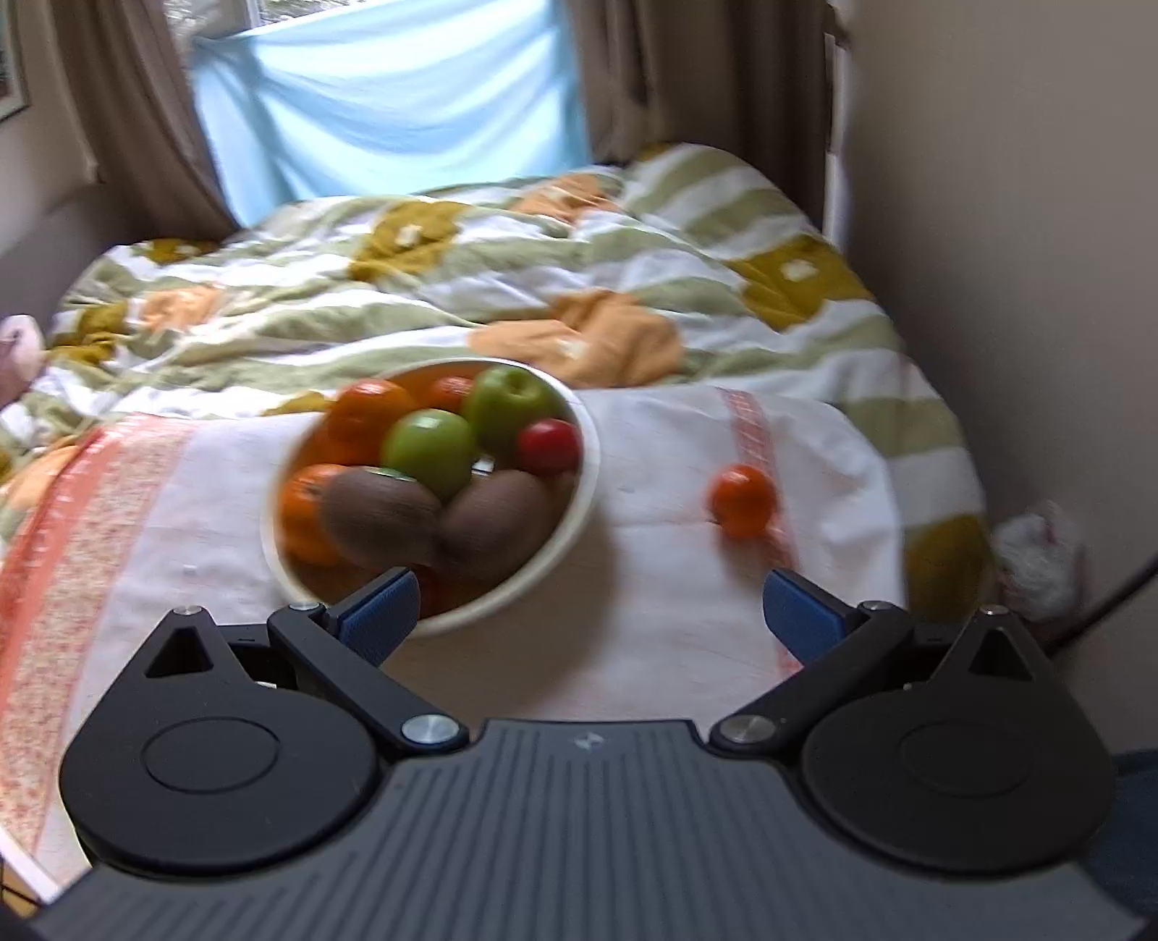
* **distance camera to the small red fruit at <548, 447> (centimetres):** 28
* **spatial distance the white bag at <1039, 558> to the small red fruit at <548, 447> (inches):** 25
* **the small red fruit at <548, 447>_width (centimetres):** 3
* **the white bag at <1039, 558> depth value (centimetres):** 49
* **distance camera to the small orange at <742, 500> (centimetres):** 27
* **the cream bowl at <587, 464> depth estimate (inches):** 11
